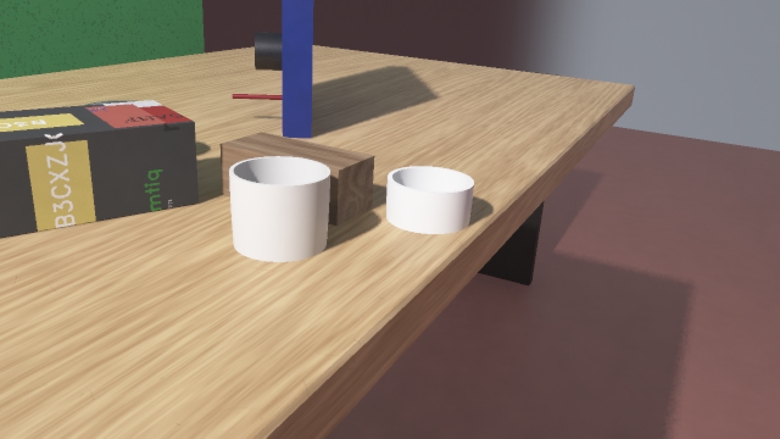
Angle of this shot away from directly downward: 69°
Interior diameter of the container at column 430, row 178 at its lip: 4.5 cm
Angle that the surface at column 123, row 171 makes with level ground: 90°
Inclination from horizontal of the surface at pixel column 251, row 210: 89°
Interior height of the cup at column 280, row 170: 3.1 cm
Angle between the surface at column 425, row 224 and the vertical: 2°
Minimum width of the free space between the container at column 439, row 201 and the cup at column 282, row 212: 4.3 cm
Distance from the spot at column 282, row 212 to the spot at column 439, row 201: 9.3 cm
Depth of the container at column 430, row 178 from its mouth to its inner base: 2.2 cm
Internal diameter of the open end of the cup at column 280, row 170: 4.6 cm
